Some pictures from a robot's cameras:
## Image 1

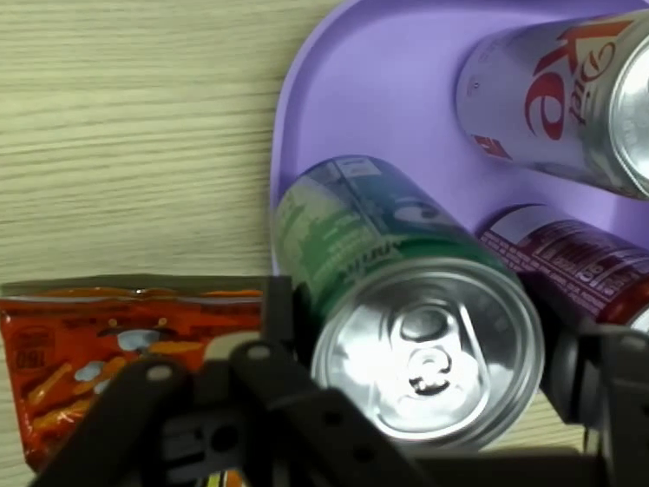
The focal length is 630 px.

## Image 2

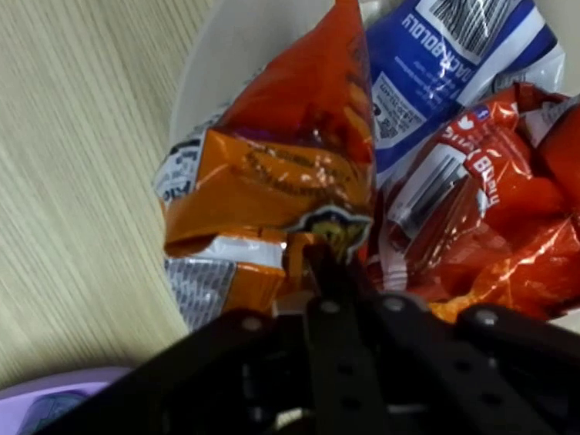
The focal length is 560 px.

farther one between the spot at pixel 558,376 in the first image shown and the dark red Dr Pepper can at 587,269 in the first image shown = dark red Dr Pepper can at 587,269 in the first image shown
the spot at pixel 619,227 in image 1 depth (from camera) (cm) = 31
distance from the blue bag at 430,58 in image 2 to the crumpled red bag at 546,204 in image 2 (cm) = 8
